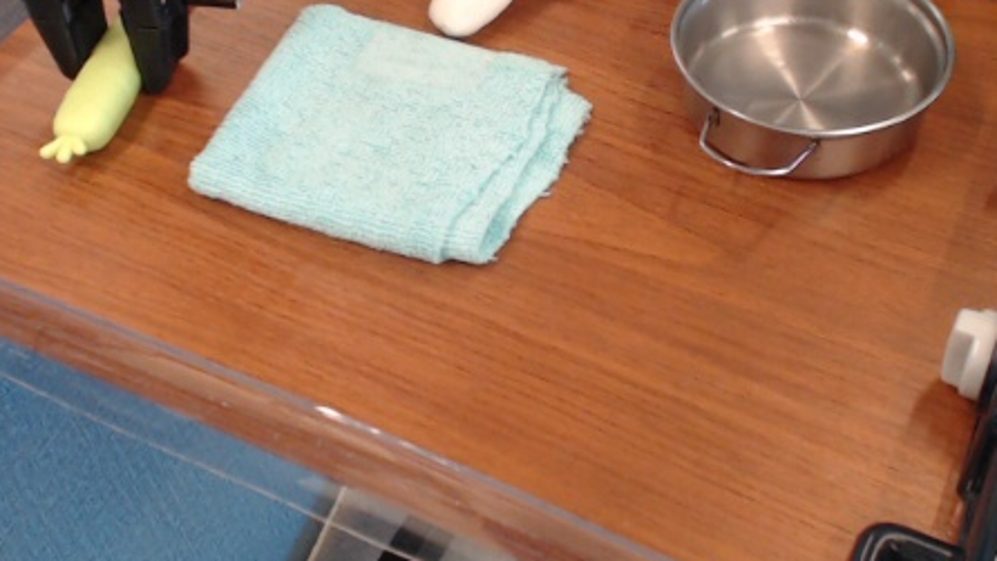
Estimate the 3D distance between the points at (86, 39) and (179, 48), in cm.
3.5
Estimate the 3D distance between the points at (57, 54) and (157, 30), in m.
0.046
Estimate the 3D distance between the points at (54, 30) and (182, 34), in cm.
4.7
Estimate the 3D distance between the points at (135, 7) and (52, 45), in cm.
4.2
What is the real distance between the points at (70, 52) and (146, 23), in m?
0.038
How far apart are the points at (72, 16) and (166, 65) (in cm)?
3.9
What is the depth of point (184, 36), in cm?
52.7
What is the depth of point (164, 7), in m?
0.488
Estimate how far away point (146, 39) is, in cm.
49.9
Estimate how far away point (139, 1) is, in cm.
48.6
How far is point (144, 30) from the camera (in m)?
0.496
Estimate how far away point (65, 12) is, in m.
0.500
